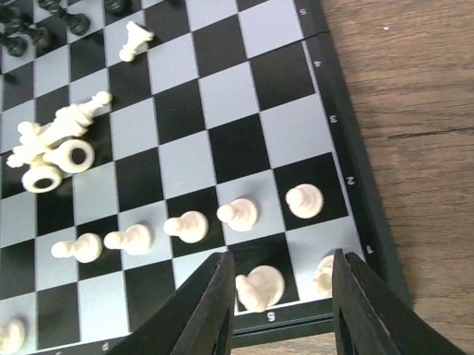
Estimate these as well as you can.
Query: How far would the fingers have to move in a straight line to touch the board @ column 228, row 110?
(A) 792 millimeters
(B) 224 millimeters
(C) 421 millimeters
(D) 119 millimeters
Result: D
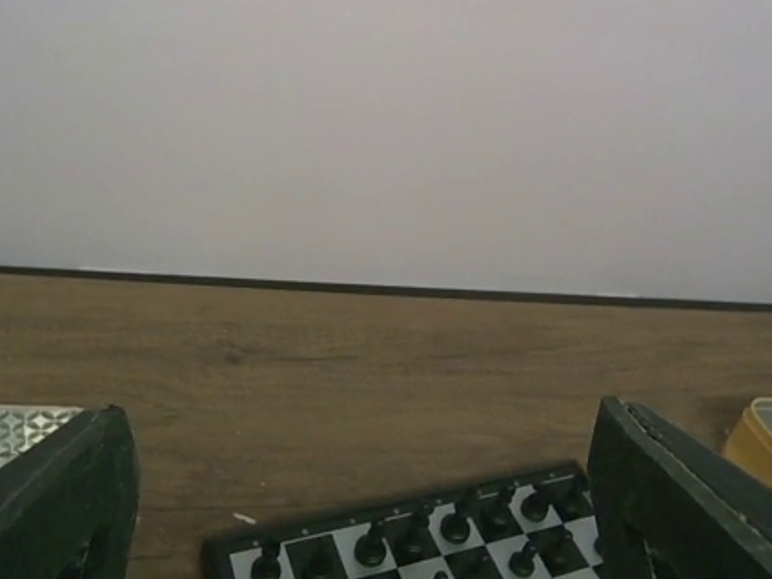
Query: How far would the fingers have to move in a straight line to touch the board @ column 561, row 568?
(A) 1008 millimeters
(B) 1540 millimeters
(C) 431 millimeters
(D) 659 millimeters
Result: C
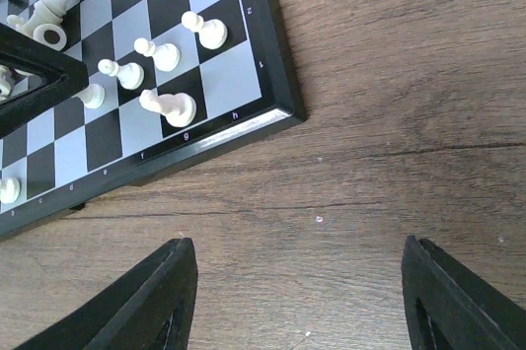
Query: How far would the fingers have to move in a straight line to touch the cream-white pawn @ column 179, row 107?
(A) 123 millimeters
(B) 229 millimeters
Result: A
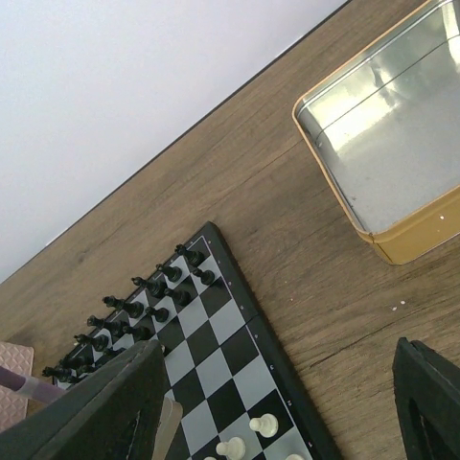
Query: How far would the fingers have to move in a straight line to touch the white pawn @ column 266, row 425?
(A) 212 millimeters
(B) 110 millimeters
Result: A
